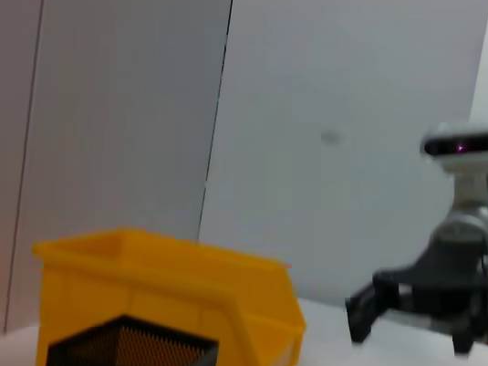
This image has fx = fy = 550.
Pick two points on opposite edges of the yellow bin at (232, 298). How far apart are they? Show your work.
Actual size: about 23.8 cm
Edges: (42, 290), (299, 350)
Size in the image = sqrt((299 - 42)^2 + (350 - 290)^2) = 264 px
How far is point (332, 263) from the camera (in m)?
0.907
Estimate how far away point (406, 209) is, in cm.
87.1
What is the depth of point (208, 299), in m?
0.434
